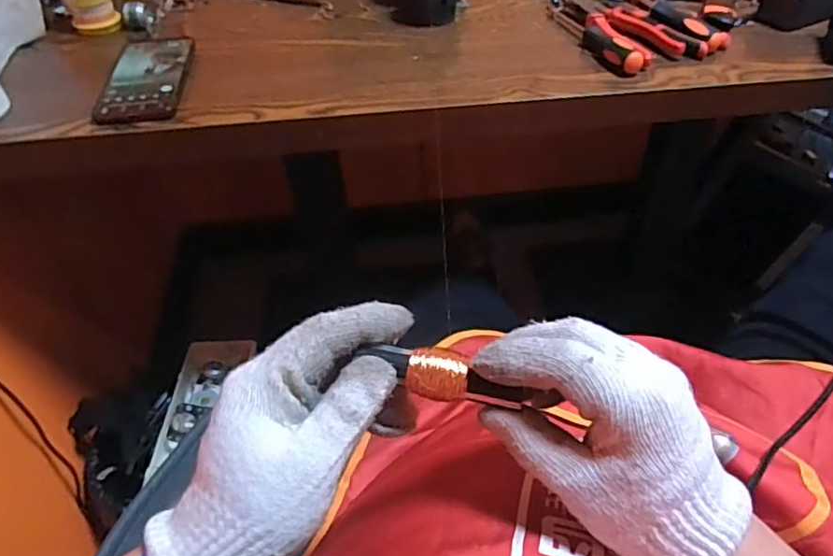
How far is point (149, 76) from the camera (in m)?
0.601
